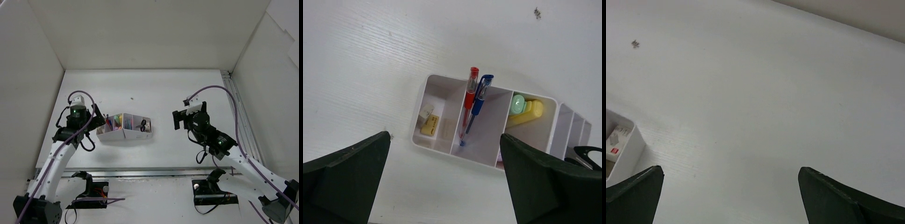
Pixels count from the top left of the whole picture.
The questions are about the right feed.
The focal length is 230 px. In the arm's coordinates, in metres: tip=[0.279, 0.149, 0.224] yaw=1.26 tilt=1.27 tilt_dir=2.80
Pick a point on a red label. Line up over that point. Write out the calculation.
Red label: at (614, 150)
Spot straight below the gripper: (716, 212)
Gap right in the image ≈ -0.147 m
Gap up in the image ≈ 0.074 m
Image right, in the arm's axes = (cos(yaw), sin(yaw)) = (cos(1.26), sin(1.26)) = (0.306, 0.952)
Image up, in the arm's axes = (-sin(yaw), cos(yaw)) = (-0.952, 0.306)
Move = gap right * image right + gap up * image up = -0.147 * (0.306, 0.952) + 0.074 * (-0.952, 0.306) = (-0.115, -0.117) m
Goal = tip + move = (0.279, 0.149) + (-0.115, -0.117) = (0.164, 0.032) m
Length of the move = sqrt((-0.115)^2 + (-0.117)^2) = 0.164 m
Already lined up (within 0.02 m)? 0.164 >= 0.02, so no
